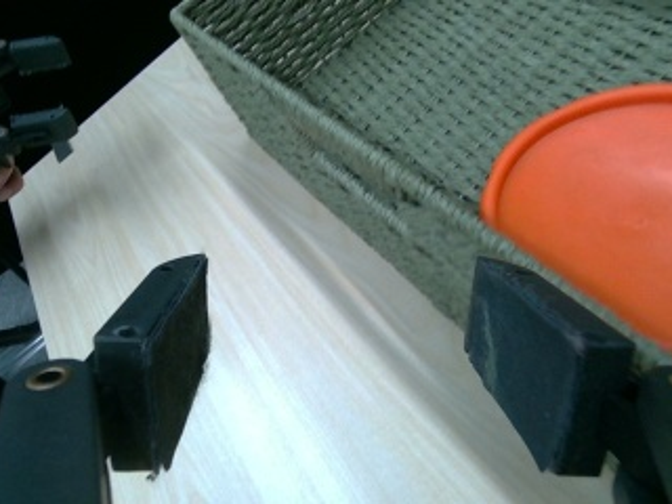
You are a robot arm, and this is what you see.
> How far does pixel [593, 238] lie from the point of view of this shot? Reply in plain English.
The distance between the lens and pixel [593, 238] is 9.3 in.
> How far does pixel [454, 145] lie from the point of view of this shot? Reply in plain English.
The distance between the lens and pixel [454, 145] is 12.2 in.
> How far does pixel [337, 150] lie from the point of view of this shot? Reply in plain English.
The distance between the lens and pixel [337, 150] is 8.0 in.
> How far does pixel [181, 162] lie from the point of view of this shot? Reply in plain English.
The distance between the lens and pixel [181, 162] is 16.4 in.
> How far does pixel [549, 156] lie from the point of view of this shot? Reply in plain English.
The distance between the lens and pixel [549, 156] is 10.4 in.
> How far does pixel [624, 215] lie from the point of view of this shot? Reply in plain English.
The distance between the lens and pixel [624, 215] is 9.4 in.
